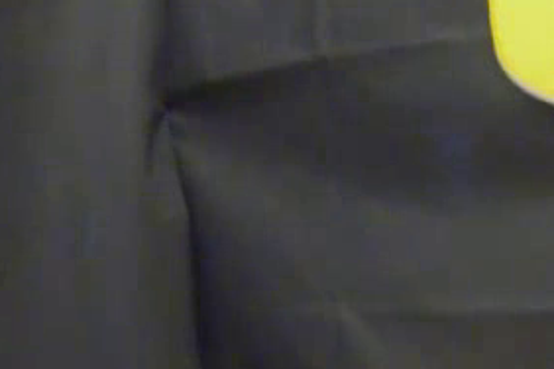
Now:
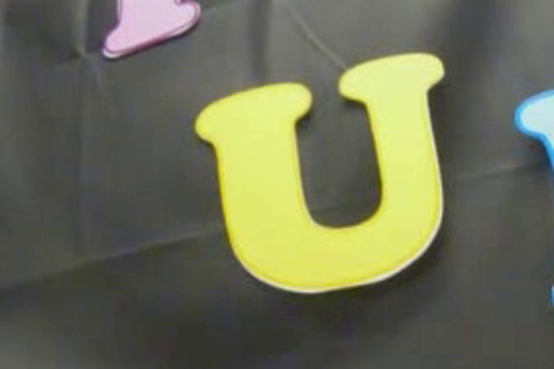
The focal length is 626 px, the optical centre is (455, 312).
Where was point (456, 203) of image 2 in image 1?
out of view
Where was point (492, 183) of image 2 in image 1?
out of view
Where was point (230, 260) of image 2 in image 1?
[491, 65]
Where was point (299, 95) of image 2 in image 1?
out of view
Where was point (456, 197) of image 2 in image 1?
out of view
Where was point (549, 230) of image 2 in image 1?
out of view
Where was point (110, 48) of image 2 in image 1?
out of view
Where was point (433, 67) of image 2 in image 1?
out of view
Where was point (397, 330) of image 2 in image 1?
out of view
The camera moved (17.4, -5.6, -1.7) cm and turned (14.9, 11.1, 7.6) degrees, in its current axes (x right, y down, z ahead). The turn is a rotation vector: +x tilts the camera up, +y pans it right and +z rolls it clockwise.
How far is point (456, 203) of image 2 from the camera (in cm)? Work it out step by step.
In image 1: out of view, so can't triangulate
Depth by eye ≈ 77.7 cm
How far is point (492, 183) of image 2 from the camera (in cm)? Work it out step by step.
In image 1: out of view, so can't triangulate
Depth by eye ≈ 76.9 cm
